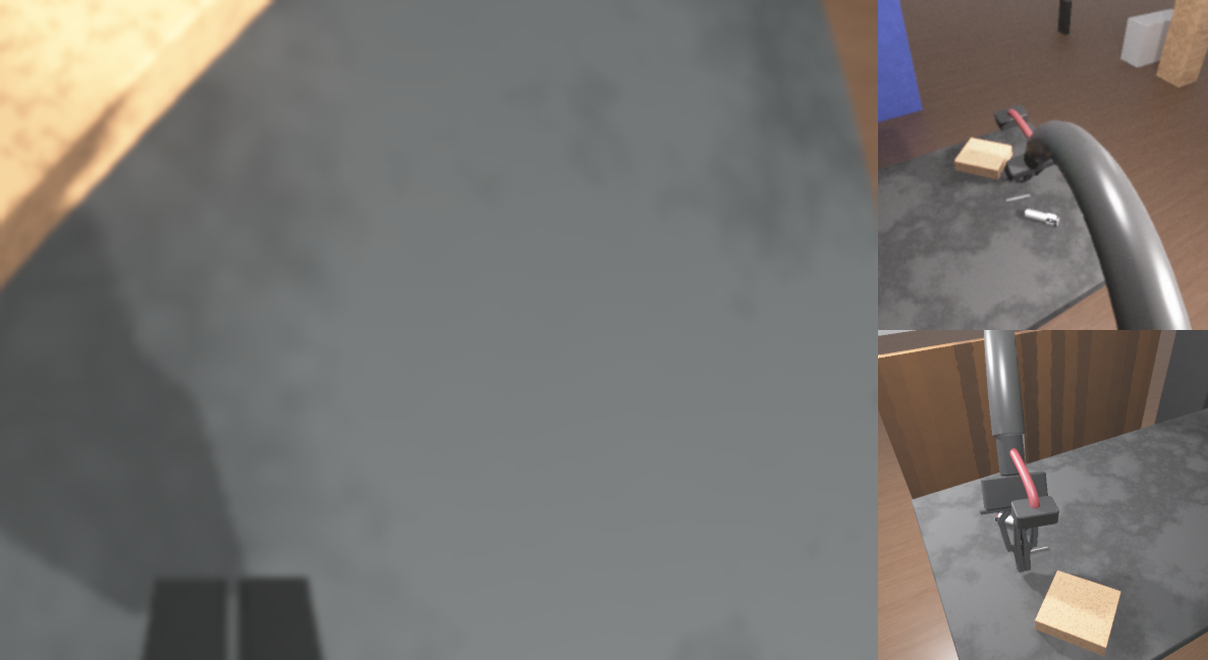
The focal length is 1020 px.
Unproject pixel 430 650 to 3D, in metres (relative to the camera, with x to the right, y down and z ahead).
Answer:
(0.000, 0.052, 0.162)

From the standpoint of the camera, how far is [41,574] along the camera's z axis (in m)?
0.144

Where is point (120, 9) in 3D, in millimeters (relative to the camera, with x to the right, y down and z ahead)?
(-42, -44, 129)

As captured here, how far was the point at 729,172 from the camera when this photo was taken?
0.633 ft

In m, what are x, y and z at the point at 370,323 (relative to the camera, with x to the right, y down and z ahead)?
(-0.011, -0.001, 0.166)

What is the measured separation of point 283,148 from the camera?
0.542 feet

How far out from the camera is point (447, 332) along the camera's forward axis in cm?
17.0

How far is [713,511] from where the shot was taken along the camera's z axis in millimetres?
182

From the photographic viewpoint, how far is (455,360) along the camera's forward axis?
0.169m

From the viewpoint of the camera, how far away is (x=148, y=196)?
15.7 centimetres

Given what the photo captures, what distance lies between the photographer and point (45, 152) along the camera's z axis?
0.123m

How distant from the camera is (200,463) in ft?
0.505
